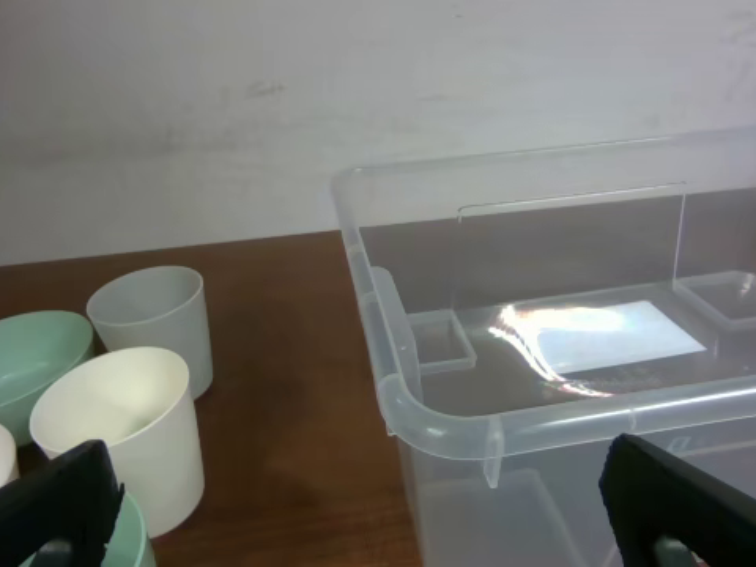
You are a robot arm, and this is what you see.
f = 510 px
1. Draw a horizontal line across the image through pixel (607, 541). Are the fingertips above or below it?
above
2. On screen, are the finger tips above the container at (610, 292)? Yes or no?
no
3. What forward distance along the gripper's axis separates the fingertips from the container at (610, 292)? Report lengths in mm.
~333 mm
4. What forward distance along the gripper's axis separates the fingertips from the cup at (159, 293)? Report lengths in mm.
~263 mm
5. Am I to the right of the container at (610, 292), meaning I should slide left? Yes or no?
no
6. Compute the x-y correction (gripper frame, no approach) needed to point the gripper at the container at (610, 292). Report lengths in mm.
right: 217 mm and down: 133 mm
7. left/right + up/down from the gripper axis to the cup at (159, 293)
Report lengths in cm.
left: 15.1 cm and down: 9.9 cm
